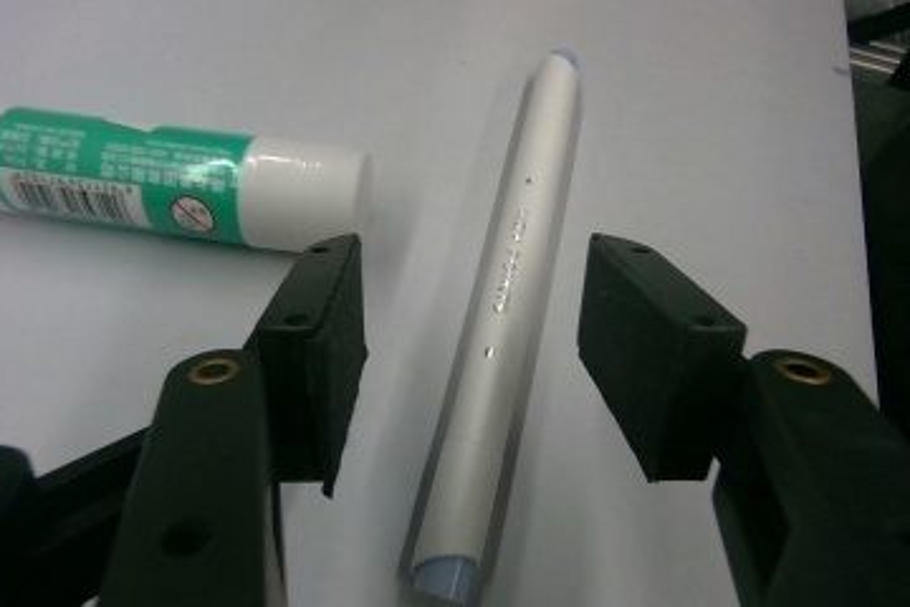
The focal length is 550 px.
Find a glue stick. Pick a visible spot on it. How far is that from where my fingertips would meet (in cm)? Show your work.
Where the fingertips would meet: pixel (483, 313), depth ≈ 11.2 cm
Glue stick: pixel (261, 193), depth ≈ 12.0 cm
Ahead = object depth - fingertip depth = 12.0 - 11.2 = 0.8 cm
Right of the fingertips ≈ -4.8 cm
Down from the fingertips ≈ -2.6 cm
Total distance = sqrt(ahead^2 + right^2 + down^2) = sqrt(0.8^2 + (-4.8)^2 + (-2.6)^2) = 5.5 cm
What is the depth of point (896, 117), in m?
0.308
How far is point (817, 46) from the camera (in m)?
0.184
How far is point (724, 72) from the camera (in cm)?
17.7
